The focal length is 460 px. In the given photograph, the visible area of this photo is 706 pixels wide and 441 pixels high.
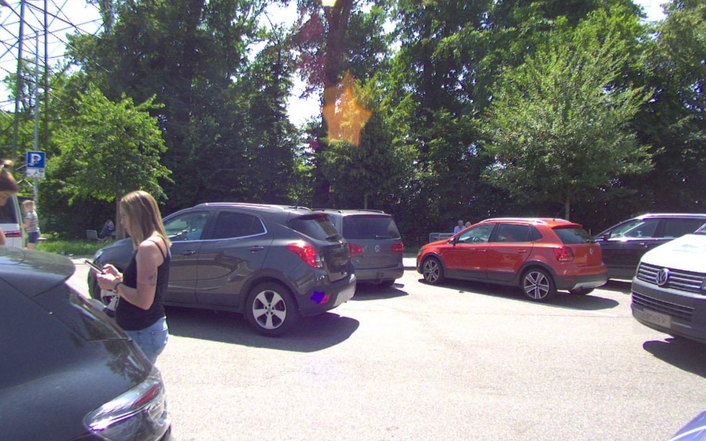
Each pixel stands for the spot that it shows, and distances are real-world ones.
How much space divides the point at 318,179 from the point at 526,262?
19.4 metres

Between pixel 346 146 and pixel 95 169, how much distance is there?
9.77 m

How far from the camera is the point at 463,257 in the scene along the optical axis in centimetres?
993

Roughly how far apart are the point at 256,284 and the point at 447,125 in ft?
72.4

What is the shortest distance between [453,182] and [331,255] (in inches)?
792

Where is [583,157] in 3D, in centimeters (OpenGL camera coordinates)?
(815, 215, -1712)

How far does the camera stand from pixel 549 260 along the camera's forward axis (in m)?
8.46

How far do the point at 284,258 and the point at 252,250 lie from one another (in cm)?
47

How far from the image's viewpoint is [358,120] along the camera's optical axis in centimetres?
1892

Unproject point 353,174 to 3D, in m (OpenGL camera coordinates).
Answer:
(-0.03, 1.75, -18.30)

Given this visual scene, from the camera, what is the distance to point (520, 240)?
895cm

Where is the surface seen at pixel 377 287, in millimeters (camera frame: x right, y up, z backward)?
(481, -1346, -9640)

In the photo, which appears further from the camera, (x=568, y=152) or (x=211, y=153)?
(x=211, y=153)

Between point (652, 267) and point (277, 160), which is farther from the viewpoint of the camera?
point (277, 160)

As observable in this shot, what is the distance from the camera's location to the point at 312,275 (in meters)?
5.61

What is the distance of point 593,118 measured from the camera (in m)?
18.1

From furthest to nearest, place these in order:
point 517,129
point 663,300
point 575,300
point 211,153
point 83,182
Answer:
1. point 211,153
2. point 517,129
3. point 83,182
4. point 575,300
5. point 663,300

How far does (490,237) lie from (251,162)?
21.1m

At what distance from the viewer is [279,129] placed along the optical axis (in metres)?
28.0

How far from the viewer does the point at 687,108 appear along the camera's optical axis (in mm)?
22736

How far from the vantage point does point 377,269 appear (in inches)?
351

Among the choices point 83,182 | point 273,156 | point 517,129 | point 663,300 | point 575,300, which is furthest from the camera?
point 273,156

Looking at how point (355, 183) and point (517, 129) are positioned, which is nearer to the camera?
point (355, 183)
